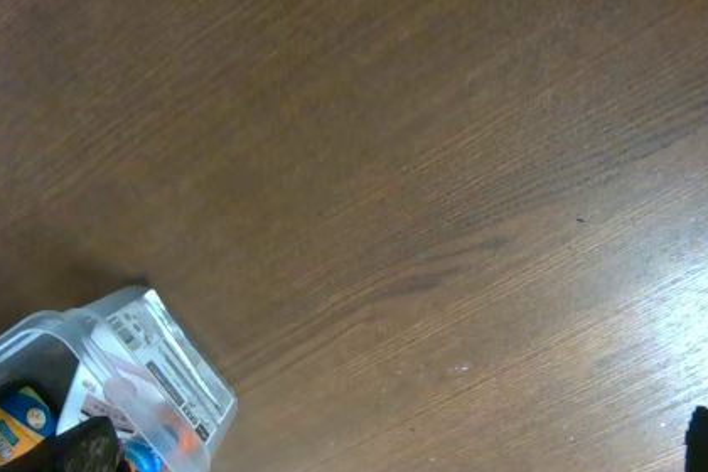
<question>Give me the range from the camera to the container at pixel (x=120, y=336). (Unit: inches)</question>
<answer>Around 11.8 inches.</answer>
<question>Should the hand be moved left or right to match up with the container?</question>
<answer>Looks like left.</answer>
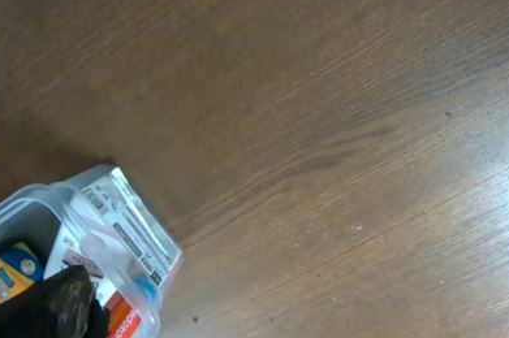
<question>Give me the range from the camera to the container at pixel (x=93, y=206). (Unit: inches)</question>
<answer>Around 11.7 inches.</answer>
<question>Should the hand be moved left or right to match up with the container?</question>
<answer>Looks like left.</answer>
